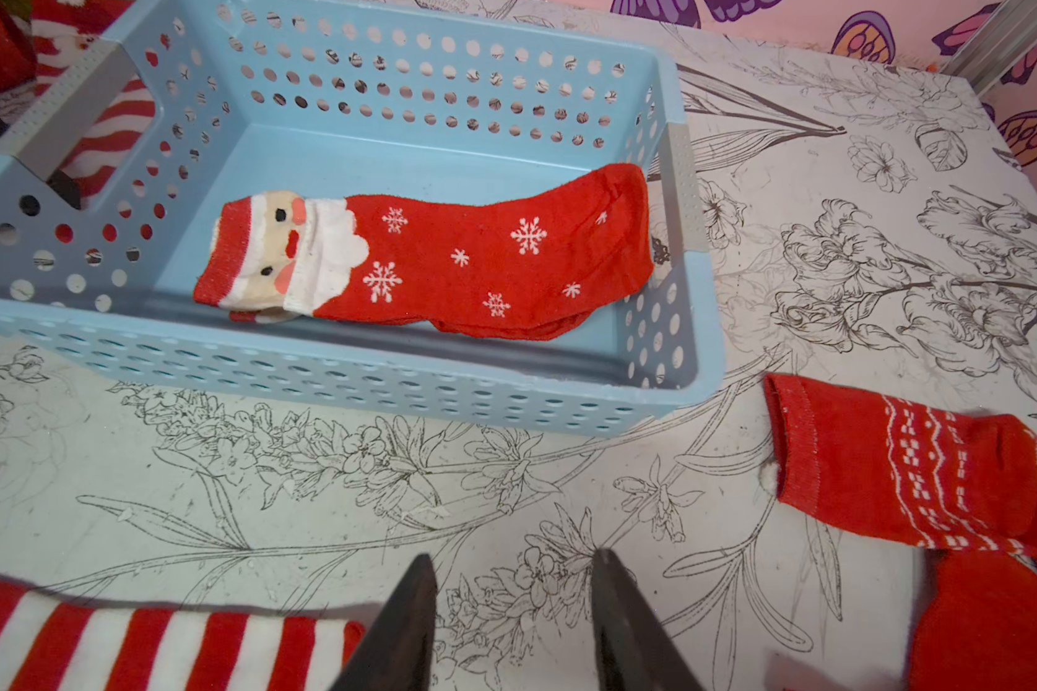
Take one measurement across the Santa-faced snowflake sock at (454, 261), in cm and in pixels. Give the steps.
Physical span: about 23.1 cm
Edge pixels: (198, 283), (648, 246)
Span in pixels = sqrt((648 - 198)^2 + (283 - 246)^2) = 452 px
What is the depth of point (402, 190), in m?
0.29
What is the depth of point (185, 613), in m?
0.17
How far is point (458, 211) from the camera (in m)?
0.25
